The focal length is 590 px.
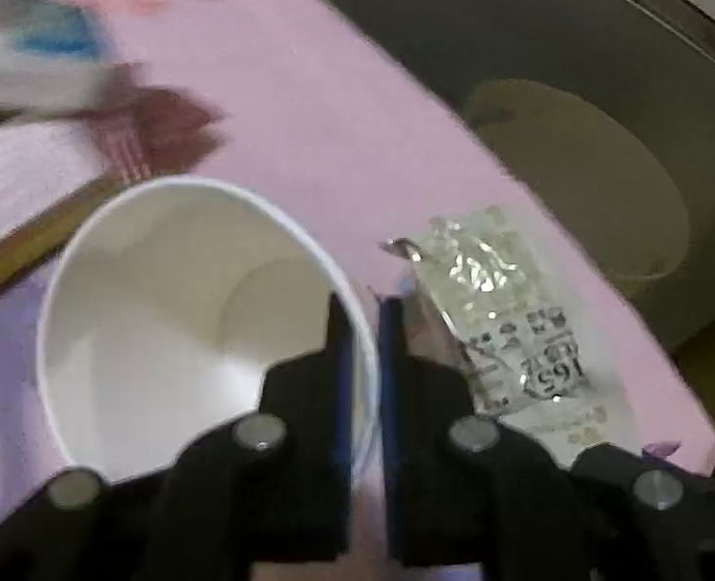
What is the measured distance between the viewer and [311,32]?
13.49 inches

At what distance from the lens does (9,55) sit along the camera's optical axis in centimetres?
18.3

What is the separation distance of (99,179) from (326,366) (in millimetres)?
166

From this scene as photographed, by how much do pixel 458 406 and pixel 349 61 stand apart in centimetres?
29.3

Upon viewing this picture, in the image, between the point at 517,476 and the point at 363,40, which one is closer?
the point at 517,476

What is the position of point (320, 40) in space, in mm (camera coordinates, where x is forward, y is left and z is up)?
(340, 23, 151)

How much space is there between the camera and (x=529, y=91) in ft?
1.587

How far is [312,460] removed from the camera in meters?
0.079

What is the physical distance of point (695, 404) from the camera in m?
0.309

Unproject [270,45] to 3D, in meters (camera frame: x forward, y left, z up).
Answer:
(0.326, 0.052, 0.142)

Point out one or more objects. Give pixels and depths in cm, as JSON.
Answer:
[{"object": "paper cup", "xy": [198, 303], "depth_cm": 14.4}, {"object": "pink tablecloth", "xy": [314, 72], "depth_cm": 32.5}]

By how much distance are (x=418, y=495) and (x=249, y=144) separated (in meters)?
0.238

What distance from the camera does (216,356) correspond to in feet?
0.496

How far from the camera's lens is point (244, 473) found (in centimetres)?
7.3

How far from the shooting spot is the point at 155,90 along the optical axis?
0.243 metres

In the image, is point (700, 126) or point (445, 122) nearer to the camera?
point (445, 122)

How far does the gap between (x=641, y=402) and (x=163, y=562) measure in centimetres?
29.5

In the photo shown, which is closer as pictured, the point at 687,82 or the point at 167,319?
the point at 167,319
